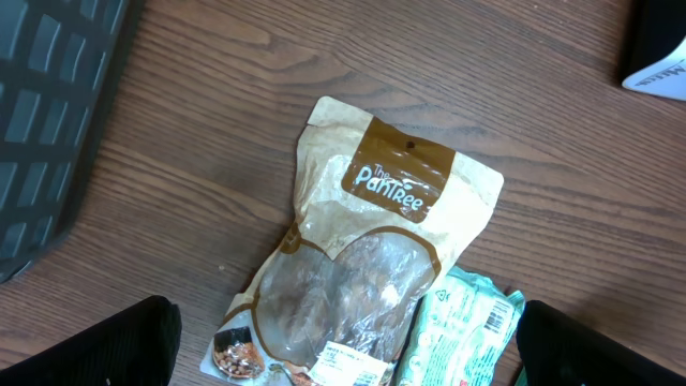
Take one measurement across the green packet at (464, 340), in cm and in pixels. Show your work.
Actual size ≈ 7.4 cm
Edge pixels: (413, 321), (501, 355)
Size in the image = sqrt((501 - 413)^2 + (355 - 321)^2) = 94 px
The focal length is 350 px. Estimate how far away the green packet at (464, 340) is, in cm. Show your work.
Distance from the camera = focal length * actual size / size in the image = 350 * 7.4 / 94 = 27.6 cm
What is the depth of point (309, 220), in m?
0.242
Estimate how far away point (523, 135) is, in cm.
28.6
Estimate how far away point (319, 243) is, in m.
0.239
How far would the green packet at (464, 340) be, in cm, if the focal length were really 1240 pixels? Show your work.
Distance from the camera = focal length * actual size / size in the image = 1240 * 7.4 / 94 = 97.6 cm
